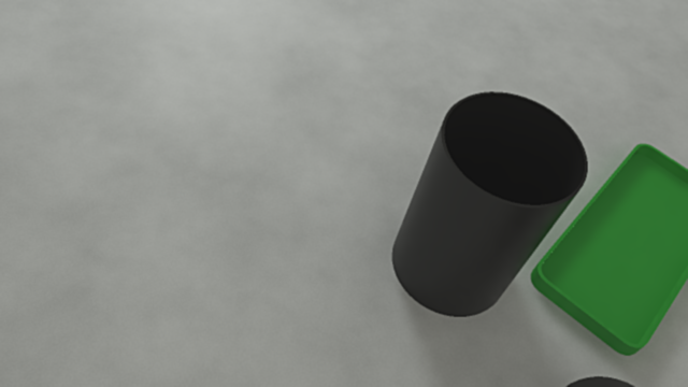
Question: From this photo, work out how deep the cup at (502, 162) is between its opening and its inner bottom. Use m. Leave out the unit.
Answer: 0.106

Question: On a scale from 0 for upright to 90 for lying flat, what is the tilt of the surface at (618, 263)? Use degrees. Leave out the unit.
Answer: 90

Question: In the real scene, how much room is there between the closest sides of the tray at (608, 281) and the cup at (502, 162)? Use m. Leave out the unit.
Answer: 0.015

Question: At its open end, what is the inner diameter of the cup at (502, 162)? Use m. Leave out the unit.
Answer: 0.068

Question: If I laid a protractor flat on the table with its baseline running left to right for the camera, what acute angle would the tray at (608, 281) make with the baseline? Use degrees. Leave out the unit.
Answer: 48

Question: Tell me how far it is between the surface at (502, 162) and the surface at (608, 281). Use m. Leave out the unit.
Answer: 0.108

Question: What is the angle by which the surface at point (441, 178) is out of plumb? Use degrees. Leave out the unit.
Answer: 0

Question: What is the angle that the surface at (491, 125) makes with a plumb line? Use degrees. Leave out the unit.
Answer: 0

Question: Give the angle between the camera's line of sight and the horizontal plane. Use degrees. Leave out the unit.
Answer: 52

